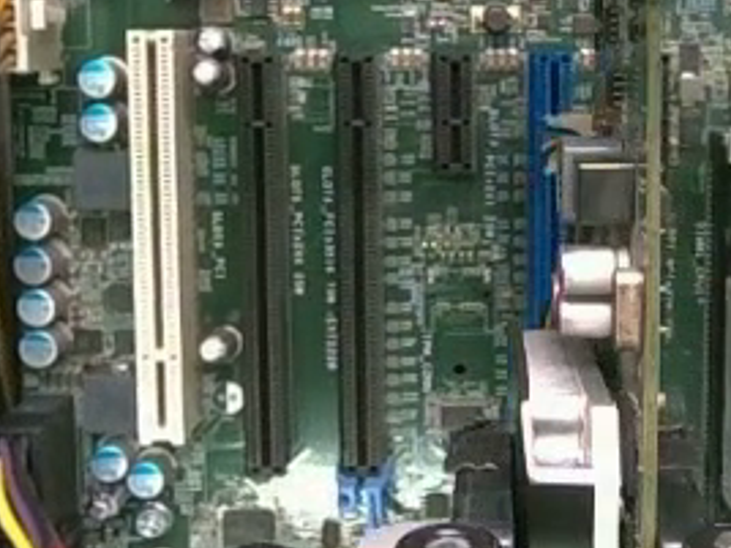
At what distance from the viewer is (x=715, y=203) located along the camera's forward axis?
226 millimetres

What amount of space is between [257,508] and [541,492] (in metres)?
0.14

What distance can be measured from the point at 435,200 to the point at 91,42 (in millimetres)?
81

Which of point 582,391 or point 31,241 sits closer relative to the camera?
point 582,391

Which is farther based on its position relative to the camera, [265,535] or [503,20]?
[265,535]

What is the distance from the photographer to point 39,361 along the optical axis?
239 mm

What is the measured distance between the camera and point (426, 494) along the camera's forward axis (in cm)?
24.6

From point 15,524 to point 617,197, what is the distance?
0.14 m

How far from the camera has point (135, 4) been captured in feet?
0.76

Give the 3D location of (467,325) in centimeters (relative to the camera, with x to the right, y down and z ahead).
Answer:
(2.3, 1.1, 23.8)

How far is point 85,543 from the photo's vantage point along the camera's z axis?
0.832 ft

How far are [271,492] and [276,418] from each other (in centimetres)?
1.8

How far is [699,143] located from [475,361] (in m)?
0.07

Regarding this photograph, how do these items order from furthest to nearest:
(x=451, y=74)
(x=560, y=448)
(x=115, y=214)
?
(x=115, y=214), (x=451, y=74), (x=560, y=448)

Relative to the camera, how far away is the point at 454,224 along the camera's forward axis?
234mm

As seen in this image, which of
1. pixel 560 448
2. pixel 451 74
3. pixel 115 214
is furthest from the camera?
pixel 115 214

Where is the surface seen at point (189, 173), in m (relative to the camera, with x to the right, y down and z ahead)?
(-0.037, -0.022, 0.234)

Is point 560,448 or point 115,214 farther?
point 115,214

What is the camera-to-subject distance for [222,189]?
0.24 m

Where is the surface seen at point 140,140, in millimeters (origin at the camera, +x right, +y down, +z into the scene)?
(-45, -27, 224)

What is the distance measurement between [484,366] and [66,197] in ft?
0.32

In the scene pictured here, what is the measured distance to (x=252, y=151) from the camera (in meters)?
0.23

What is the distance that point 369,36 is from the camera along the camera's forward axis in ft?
0.75
